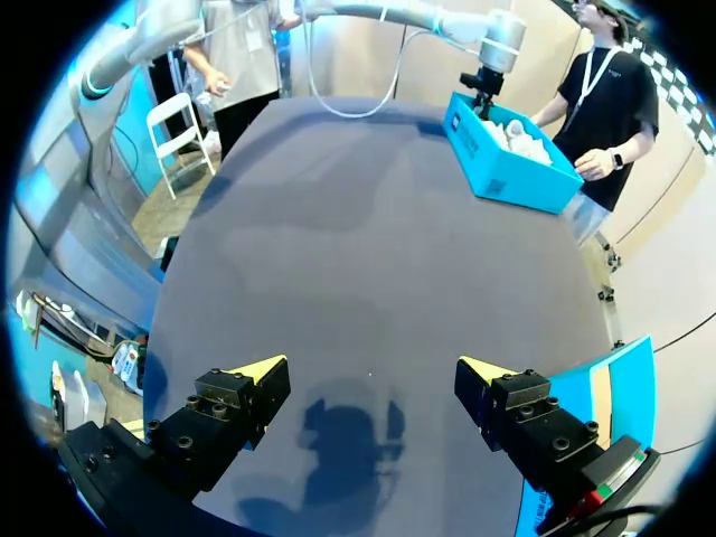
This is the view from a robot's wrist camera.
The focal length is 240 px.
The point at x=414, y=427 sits 26.4 cm from the camera.
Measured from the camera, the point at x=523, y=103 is 129.7 cm away.
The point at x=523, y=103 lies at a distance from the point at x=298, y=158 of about 202.9 cm.
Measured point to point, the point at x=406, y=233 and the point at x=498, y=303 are 20.5 cm apart.
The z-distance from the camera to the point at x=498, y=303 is 36.3 cm.
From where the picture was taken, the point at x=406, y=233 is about 41.3 cm away.
